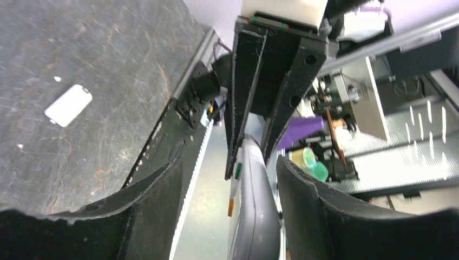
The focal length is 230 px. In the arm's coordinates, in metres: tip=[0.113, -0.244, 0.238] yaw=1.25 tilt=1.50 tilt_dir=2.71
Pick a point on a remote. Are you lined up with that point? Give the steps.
Remote: pixel (254, 212)
Spot straight below the gripper: (61, 211)
Error right in the picture ≈ -0.024 m (measured parallel to the ground, though from here the point appears right of the landing spot)
Error up in the picture ≈ -0.041 m
Picture right, in the arm's axes = (cos(yaw), sin(yaw)) = (cos(1.25), sin(1.25)) = (0.315, 0.949)
Picture up, in the arm's axes = (-sin(yaw), cos(yaw)) = (-0.949, 0.315)
Move = error right · picture right + error up · picture up = -0.024 · (0.315, 0.949) + (-0.041) · (-0.949, 0.315) = (0.031, -0.036) m
New position = tip + move = (0.113, -0.244) + (0.031, -0.036) = (0.144, -0.280) m
Distance to move = √(0.031² + (-0.036)²) = 0.048 m
Lined up (within 0.02 m)? 0.048 ≥ 0.02, so no
